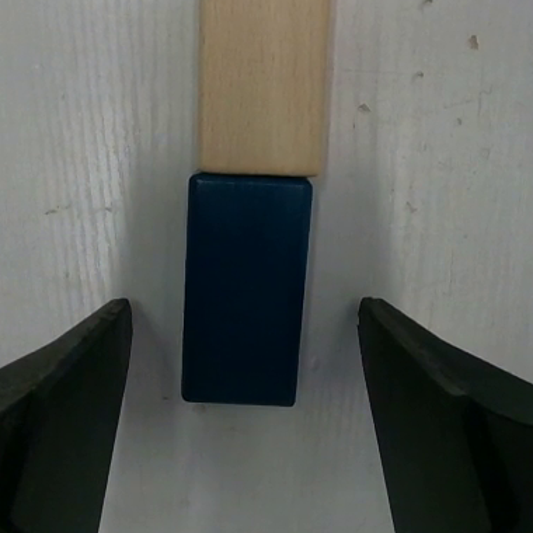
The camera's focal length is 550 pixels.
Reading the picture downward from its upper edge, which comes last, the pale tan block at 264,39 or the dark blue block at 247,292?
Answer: the dark blue block
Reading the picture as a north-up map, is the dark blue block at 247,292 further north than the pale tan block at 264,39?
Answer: no
